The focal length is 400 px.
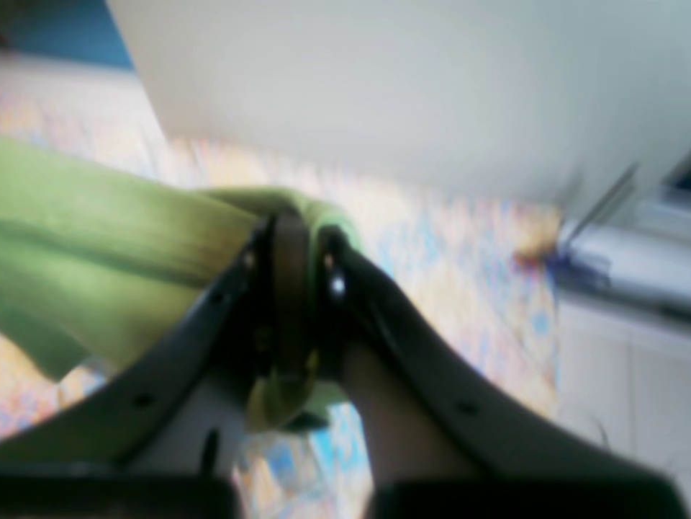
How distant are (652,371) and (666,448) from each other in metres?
0.09

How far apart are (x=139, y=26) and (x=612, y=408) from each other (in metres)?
0.81

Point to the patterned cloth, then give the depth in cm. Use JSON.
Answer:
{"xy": [461, 260], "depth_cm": 59.0}

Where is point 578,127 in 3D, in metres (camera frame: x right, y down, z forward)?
(0.287, -0.165, 0.525)

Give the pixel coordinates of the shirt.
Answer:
(21, 238)

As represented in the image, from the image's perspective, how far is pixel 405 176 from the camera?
2.169 feet

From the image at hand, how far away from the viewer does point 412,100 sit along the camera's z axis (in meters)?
0.55

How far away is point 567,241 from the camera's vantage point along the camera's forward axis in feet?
2.05

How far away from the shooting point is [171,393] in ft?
0.19

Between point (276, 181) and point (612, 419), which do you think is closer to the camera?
point (612, 419)

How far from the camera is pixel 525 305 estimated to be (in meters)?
0.56

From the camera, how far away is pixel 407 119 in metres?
0.57

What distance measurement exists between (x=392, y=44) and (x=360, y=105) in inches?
3.88

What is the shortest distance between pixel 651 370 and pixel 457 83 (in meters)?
0.44

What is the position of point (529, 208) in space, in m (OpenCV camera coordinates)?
(0.285, -0.080, 0.654)

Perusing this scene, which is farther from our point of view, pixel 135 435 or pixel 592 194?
pixel 592 194

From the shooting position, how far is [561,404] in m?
0.50

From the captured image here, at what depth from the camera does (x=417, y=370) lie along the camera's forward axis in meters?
0.07

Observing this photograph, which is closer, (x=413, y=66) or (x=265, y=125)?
(x=413, y=66)
